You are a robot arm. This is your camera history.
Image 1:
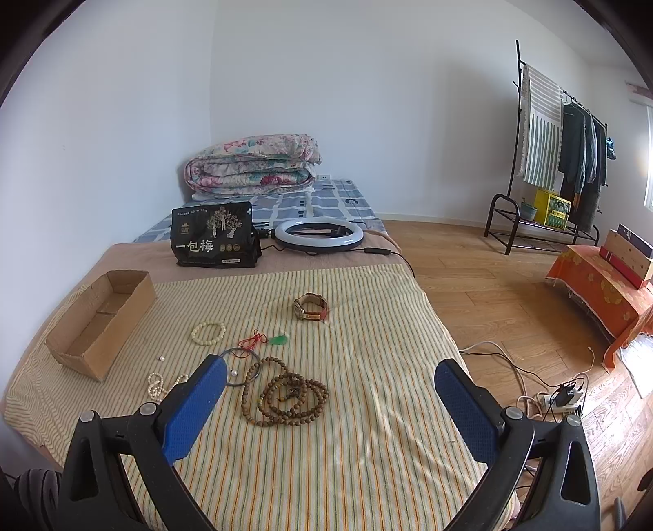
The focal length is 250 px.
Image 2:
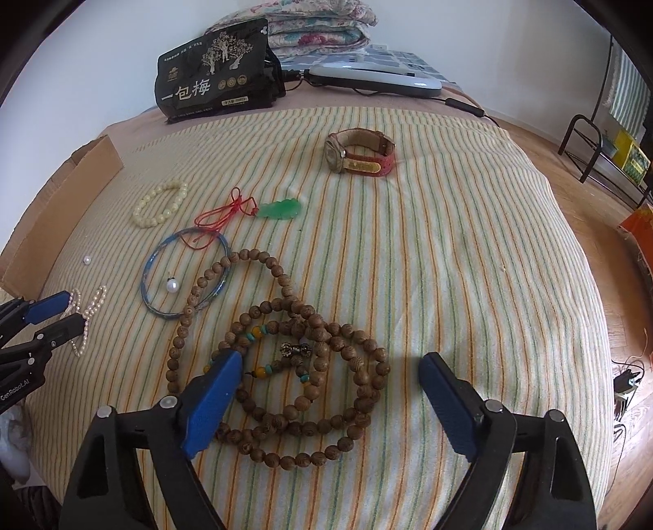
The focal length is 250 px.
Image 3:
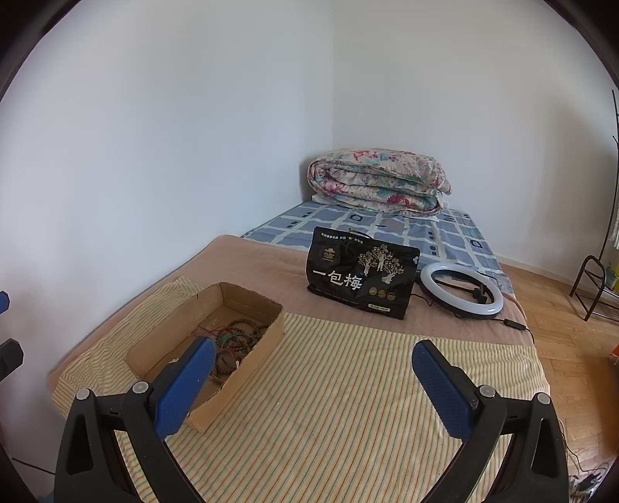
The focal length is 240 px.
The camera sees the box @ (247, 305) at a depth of 46.1 cm.
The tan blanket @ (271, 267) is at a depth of 65.0 cm.
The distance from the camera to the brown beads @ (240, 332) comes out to 41.5 cm.
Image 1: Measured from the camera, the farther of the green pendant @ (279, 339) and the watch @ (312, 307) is the watch.
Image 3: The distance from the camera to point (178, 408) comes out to 6.8 cm.
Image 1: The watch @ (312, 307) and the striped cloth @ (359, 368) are 15.5 cm apart.
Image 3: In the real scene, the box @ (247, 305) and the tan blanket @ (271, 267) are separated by 20.5 cm, point to point.
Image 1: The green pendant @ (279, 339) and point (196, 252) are 35.6 cm apart.
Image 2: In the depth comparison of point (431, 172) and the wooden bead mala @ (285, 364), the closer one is the wooden bead mala @ (285, 364).
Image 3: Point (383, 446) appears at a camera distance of 24.2 cm.
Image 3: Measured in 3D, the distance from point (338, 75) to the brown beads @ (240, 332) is 173.2 cm.
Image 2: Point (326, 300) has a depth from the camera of 13.2 cm.
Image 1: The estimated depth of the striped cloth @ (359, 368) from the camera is 34.5 cm.
